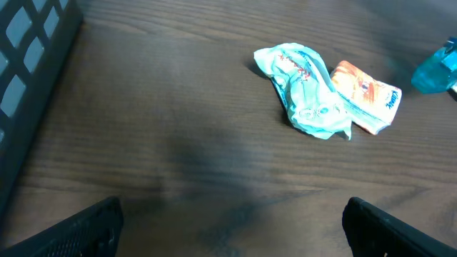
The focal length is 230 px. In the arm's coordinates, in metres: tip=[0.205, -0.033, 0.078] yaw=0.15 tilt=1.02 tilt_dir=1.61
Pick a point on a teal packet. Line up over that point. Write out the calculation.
Teal packet: at (290, 63)
Where the gripper would land: (206, 236)
Gap right in the picture ≈ 0.068 m
Gap up in the picture ≈ 0.151 m
Picture right, in the arm's axes = (cos(yaw), sin(yaw)) = (cos(0.15), sin(0.15)) = (0.989, 0.149)
Picture up, in the arm's axes = (-sin(yaw), cos(yaw)) = (-0.149, 0.989)
Move = gap right * picture right + gap up * picture up = 0.068 * (0.989, 0.149) + 0.151 * (-0.149, 0.989) = (0.045, 0.159) m
Goal = tip + move = (0.205, -0.033) + (0.045, 0.159) = (0.250, 0.126) m
Distance to move = sqrt(0.045^2 + 0.159^2) = 0.165 m
Lined up before the move (within 0.02 m)? 0.165 >= 0.02, so no
